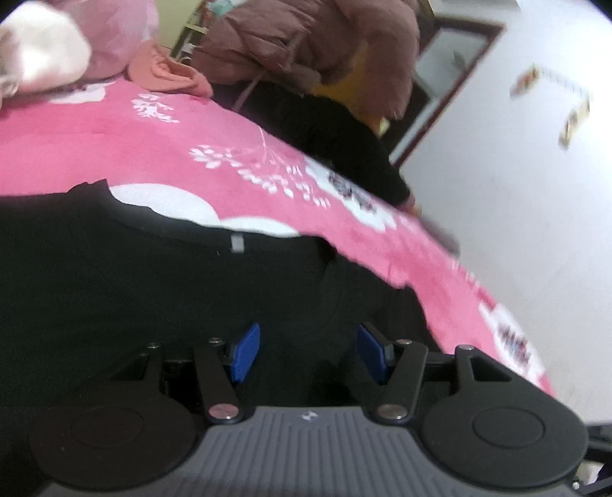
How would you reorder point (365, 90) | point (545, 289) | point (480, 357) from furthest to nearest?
point (545, 289) > point (365, 90) > point (480, 357)

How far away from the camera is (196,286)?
5.88 inches

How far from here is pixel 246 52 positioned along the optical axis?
1.641 ft

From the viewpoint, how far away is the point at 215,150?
316 mm

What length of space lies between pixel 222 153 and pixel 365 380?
29.4 centimetres

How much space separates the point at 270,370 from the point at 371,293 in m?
0.139

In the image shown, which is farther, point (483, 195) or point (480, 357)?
point (483, 195)

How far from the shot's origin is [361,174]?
61.7cm

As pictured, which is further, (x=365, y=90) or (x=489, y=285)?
(x=489, y=285)

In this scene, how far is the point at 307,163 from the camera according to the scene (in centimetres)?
51.8

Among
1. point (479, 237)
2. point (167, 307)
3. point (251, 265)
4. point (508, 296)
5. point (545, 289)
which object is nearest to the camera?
point (167, 307)

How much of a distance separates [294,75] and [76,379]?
0.698m

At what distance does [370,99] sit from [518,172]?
3.699 feet

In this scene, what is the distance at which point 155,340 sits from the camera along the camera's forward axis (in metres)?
0.112

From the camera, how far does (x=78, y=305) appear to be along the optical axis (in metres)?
0.095

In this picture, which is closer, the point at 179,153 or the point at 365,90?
the point at 179,153

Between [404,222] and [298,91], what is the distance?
413 millimetres

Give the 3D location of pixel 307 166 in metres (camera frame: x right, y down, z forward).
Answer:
(0.000, -0.173, 0.497)

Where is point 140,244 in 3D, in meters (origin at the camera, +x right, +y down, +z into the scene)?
(-0.095, -0.010, 0.143)

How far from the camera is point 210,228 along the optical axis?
197 millimetres

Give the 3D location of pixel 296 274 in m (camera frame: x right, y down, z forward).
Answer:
(-0.008, 0.009, 0.212)

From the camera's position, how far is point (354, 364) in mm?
173

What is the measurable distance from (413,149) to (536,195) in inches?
35.24
